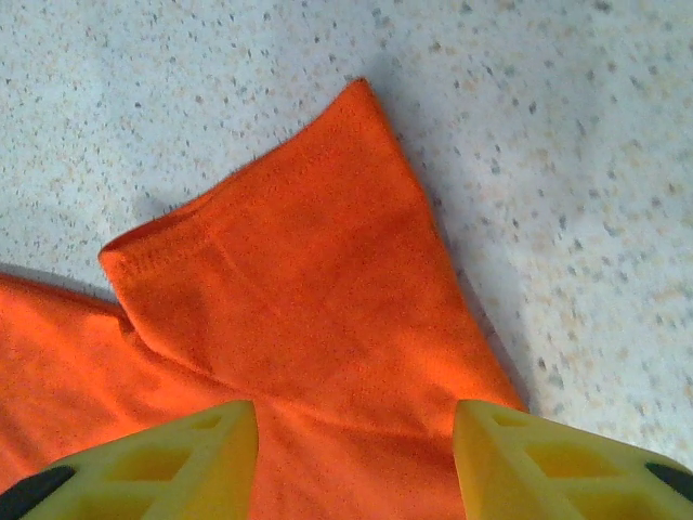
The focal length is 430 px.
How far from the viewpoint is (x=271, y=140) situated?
0.583ft

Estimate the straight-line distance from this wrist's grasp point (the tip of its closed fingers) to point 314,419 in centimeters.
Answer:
9.7

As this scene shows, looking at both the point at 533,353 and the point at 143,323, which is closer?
the point at 533,353

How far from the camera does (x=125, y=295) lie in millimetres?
192

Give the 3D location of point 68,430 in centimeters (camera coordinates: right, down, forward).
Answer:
(-17.7, 10.5, 26.6)

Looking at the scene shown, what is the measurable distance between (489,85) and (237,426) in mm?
128

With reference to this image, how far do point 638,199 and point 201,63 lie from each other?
7.05 inches

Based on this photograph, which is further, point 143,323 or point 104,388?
point 104,388

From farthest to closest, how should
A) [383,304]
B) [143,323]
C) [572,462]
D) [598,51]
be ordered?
[143,323], [383,304], [598,51], [572,462]

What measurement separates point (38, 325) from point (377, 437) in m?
0.223

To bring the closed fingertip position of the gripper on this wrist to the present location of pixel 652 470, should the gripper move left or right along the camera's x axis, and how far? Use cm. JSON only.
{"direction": "right", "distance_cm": 4.3}

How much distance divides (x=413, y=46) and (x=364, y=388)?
12.9cm

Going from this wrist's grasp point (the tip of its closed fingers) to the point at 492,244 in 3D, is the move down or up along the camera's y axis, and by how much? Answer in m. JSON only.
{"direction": "up", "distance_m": 0.041}

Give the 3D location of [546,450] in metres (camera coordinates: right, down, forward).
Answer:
(0.033, 0.031, 0.070)

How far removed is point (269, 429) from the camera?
0.195 m

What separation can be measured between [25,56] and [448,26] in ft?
0.793

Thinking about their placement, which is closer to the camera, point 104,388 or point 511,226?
point 511,226

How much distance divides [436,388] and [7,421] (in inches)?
12.41

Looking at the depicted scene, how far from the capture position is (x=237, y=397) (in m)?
0.197

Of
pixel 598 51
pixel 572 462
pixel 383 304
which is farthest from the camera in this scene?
pixel 383 304

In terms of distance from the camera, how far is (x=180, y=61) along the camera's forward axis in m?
0.193

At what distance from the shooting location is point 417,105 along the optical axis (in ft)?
0.494

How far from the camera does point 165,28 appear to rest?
194 mm

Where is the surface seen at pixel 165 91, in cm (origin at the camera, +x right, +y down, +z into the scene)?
(-8.7, -8.2, 19.9)

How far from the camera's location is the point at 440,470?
157 mm

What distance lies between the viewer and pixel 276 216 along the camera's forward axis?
0.178m

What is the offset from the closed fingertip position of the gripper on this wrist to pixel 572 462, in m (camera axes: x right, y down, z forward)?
(0.036, -0.001, -0.022)
